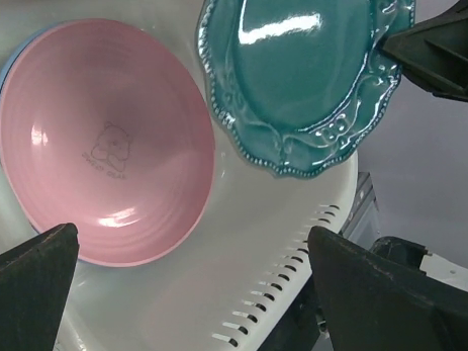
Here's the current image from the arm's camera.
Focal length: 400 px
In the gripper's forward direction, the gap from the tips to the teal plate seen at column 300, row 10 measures 18 centimeters.
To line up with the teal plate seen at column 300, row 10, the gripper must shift right.
